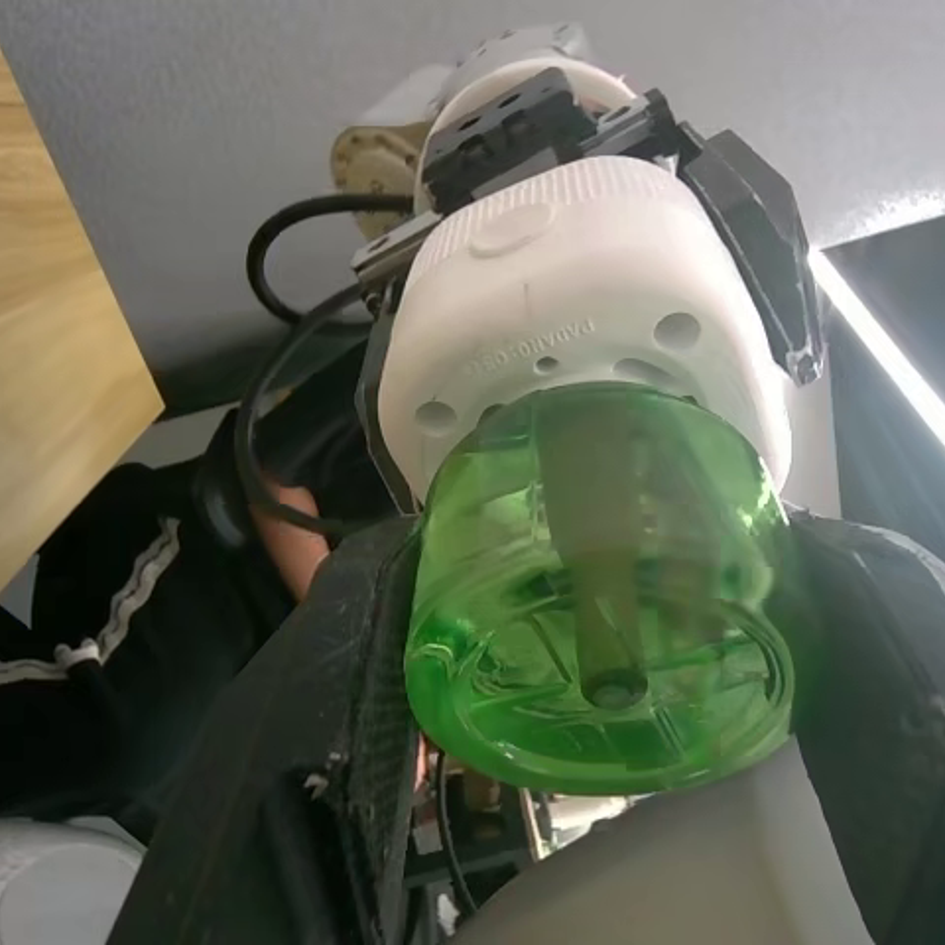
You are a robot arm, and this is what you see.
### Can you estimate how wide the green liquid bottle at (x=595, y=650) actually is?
33 millimetres.

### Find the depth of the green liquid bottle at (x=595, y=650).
74 millimetres.

